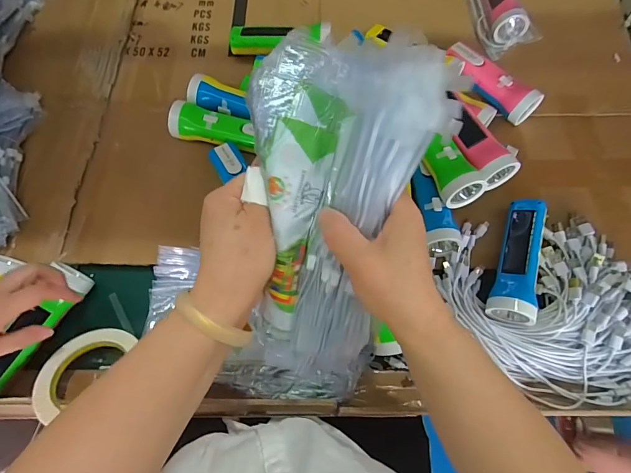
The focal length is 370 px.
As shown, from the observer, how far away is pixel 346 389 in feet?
1.37

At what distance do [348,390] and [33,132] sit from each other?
563 mm

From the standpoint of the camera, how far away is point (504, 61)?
0.59 metres

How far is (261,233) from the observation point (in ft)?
0.90

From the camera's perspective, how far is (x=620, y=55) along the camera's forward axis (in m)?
0.61

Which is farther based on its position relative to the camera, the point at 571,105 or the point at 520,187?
the point at 571,105

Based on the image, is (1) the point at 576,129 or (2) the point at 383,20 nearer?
(1) the point at 576,129

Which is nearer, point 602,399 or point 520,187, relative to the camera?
point 602,399

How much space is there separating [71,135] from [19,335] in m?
0.31

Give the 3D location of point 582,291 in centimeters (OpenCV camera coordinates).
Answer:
(31.8, 6.6, 43.8)

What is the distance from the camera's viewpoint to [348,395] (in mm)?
417

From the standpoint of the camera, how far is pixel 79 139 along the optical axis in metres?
0.54

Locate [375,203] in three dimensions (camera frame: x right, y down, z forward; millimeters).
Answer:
(42, -24, 259)

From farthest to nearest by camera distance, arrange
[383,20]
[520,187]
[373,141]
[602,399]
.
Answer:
1. [383,20]
2. [520,187]
3. [602,399]
4. [373,141]

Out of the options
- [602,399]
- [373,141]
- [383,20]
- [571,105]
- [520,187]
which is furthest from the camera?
[383,20]

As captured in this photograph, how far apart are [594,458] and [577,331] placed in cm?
46.0

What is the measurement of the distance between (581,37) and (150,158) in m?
0.73

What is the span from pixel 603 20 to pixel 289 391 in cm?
78.6

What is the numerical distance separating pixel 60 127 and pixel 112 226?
182 mm

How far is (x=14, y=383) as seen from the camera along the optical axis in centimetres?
42.1

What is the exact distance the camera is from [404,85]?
222 mm

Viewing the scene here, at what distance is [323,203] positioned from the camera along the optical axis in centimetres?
28.8

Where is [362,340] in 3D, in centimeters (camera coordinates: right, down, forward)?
(5.3, 11.7, 41.5)
